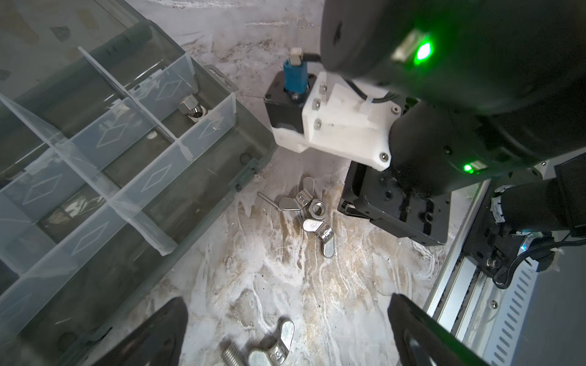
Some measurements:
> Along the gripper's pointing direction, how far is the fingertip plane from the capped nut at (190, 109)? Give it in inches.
8.4
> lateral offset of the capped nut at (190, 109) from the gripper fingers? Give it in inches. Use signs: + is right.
-4.8
